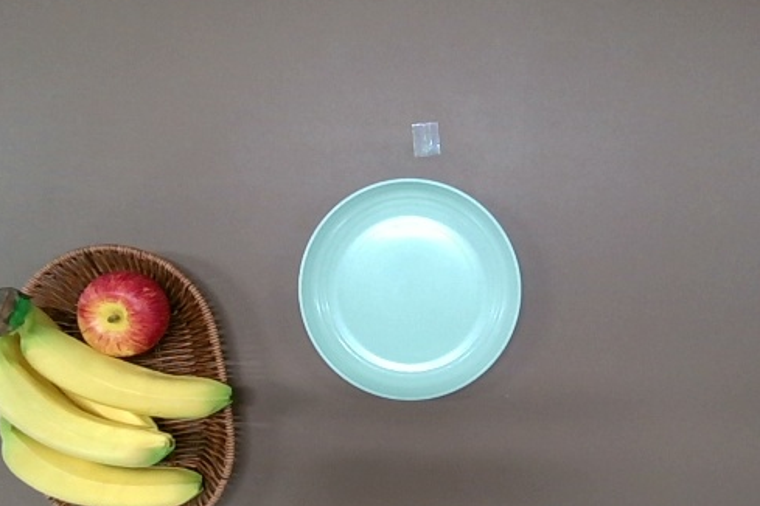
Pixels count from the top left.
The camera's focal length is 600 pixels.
Prompt: Suppose the left side of the image were blacked out. Would the part of the wicker basket near column 190, row 350 be hidden?
Response: Yes.

Prompt: When adding a border on one side to centre the wicker basket near column 190, row 350, which side is left without a border, left or right?
Response: Right.

